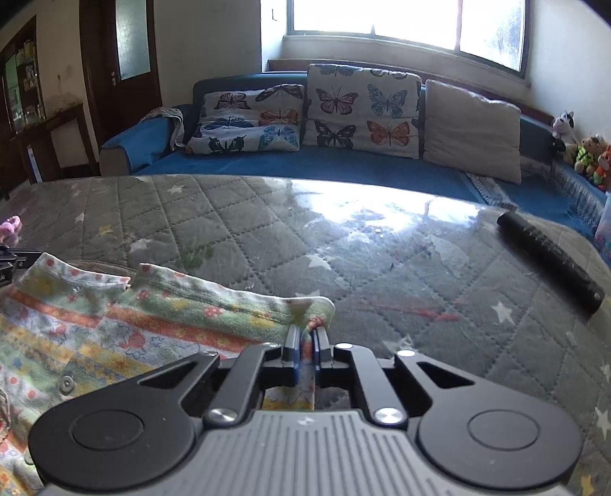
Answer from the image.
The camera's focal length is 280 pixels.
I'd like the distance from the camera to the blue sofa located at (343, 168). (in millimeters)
roughly 1156 millimeters
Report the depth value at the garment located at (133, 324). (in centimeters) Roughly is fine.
roughly 17 centimeters
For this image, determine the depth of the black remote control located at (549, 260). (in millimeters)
roughly 218 millimeters
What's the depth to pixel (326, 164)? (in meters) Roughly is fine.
roughly 1.19 meters
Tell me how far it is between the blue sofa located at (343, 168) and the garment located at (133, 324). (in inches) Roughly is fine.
roughly 44 inches
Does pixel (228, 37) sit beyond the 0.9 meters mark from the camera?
yes
